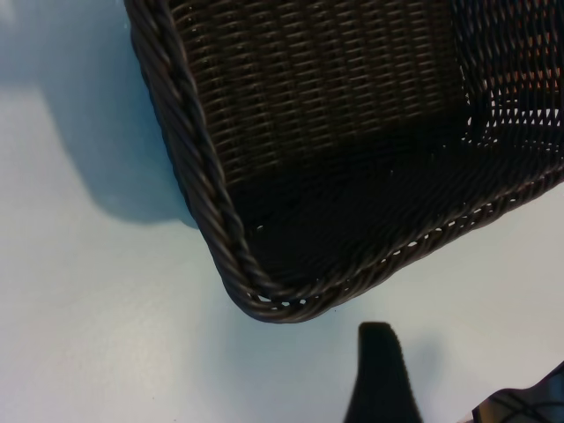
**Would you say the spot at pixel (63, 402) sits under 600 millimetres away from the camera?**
yes

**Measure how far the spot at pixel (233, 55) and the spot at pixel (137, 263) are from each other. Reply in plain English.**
Going straight from the spot at pixel (233, 55) to the spot at pixel (137, 263) covers 134 millimetres.

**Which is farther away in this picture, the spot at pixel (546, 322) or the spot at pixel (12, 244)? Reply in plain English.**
Given the spot at pixel (546, 322) and the spot at pixel (12, 244), the farther one from the lens is the spot at pixel (546, 322).

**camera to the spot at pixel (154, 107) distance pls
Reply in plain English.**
The distance between the lens and the spot at pixel (154, 107) is 265 millimetres.

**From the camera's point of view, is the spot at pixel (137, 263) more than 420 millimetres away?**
no

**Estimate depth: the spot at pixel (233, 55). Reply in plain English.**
The camera is separated from the spot at pixel (233, 55) by 264 millimetres.

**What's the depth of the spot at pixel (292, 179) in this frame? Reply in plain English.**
In camera coordinates, the spot at pixel (292, 179) has a depth of 287 millimetres.

